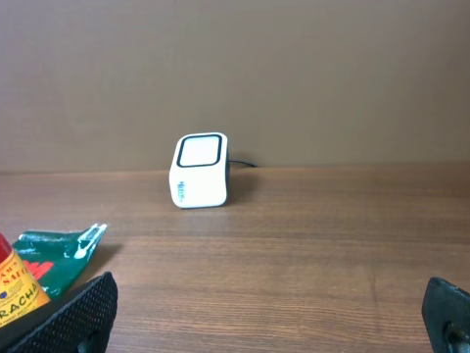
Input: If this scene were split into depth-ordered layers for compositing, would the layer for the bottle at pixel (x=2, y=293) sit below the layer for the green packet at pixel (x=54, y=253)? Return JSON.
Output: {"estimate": "no"}
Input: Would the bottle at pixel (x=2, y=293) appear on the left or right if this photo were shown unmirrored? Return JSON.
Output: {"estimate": "left"}
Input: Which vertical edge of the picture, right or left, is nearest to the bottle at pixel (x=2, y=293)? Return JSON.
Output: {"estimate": "left"}
